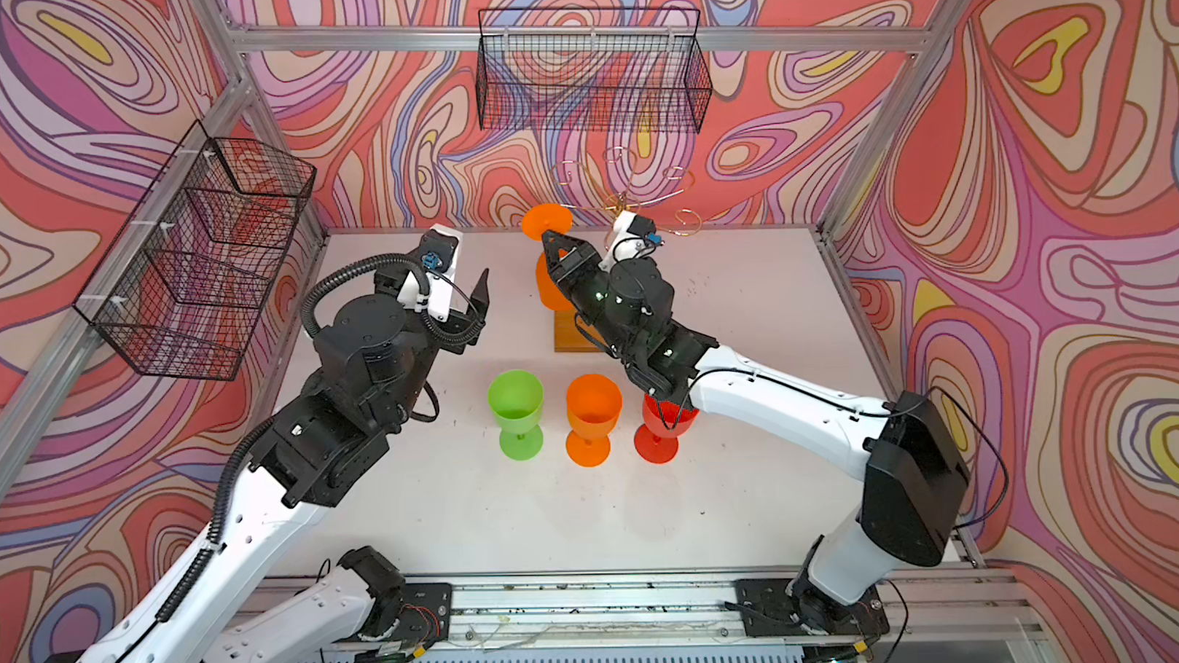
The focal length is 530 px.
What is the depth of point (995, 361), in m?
0.804
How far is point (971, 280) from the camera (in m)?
0.849
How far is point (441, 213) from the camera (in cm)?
124.0
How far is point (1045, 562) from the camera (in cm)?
72.4
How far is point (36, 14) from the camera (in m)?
0.588
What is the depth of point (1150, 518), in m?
0.596
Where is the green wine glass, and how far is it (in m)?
(518, 398), 0.838 m
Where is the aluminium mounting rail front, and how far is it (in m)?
(602, 636), 0.736 m
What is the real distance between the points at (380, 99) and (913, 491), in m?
1.011
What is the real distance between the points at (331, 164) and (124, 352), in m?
0.587
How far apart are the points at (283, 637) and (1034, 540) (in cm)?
95.9
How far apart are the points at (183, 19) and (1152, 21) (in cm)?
127.6
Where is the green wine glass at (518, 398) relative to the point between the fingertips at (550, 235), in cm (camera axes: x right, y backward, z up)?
-5.0, -9.0, -24.7
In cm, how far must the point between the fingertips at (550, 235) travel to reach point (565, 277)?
11.0
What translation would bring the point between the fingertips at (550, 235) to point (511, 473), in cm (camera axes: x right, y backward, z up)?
-6.5, -13.5, -38.1
